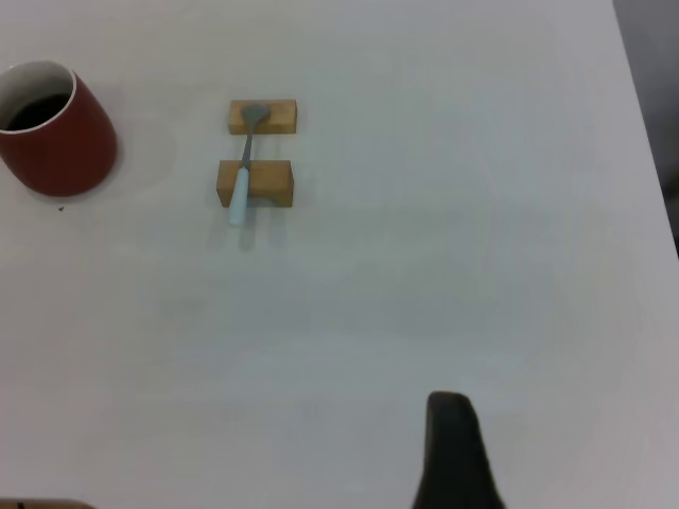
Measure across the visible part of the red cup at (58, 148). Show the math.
Real size ≈ 10.8 cm
Opposite edges: (58, 65), (58, 195)
Size in pixels = 195 - 65 = 130 px
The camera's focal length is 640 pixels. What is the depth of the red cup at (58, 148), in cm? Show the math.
Distance from the camera = focal length * real size / size in pixels = 640 * 10.8 / 130 = 53.2 cm
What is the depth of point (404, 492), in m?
0.439
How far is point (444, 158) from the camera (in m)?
0.568
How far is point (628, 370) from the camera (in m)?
0.471
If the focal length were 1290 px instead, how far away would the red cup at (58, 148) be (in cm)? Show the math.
Distance from the camera = focal length * real size / size in pixels = 1290 * 10.8 / 130 = 107.2 cm
